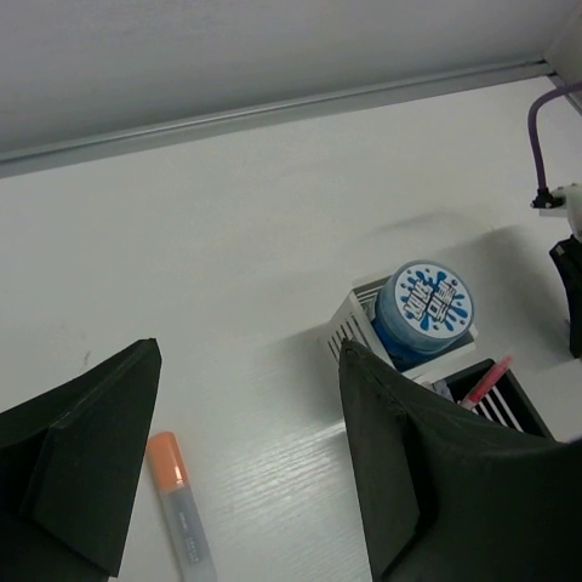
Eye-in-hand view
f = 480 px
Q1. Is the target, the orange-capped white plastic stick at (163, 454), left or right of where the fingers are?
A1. left

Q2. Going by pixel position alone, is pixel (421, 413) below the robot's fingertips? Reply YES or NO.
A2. YES

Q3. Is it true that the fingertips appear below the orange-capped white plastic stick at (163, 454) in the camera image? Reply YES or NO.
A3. NO

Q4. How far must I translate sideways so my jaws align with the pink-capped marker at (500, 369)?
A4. right: 18.3 cm

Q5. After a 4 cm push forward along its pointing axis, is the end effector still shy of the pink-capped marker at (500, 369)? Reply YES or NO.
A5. YES

